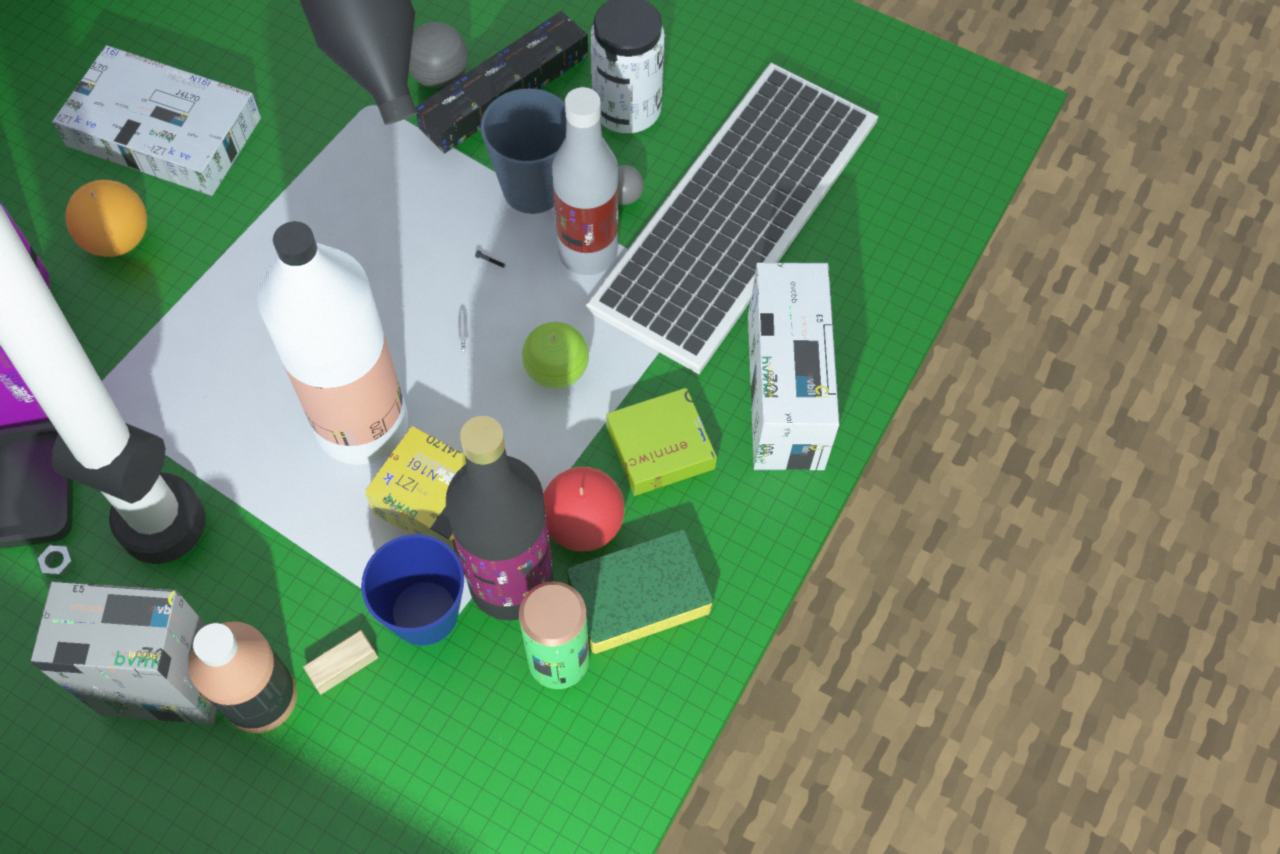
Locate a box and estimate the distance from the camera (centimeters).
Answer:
(122, 651), 106.0 centimeters

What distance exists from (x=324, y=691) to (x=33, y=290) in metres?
0.45

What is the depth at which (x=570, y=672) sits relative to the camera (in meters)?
1.18

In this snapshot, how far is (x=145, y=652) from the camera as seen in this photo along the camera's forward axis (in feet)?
3.48

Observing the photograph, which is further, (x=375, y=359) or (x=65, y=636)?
(x=375, y=359)

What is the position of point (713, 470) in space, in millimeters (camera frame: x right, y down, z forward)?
(68, 40, 1311)

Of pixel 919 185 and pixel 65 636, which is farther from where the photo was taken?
pixel 919 185

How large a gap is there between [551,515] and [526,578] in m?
0.08

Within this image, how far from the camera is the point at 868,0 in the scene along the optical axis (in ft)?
8.46

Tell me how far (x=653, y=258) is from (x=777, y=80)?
25.7 cm

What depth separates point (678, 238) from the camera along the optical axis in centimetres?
140.1

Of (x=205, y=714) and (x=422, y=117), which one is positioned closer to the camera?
(x=205, y=714)

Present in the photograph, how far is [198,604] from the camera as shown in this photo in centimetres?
124.7

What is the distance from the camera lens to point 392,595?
123.6 cm

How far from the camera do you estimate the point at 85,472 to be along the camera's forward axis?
1.12 metres

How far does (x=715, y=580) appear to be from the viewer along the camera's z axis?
126.4cm

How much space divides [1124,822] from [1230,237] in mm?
1014

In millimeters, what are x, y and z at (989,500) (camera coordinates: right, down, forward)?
(533, 112, 2150)
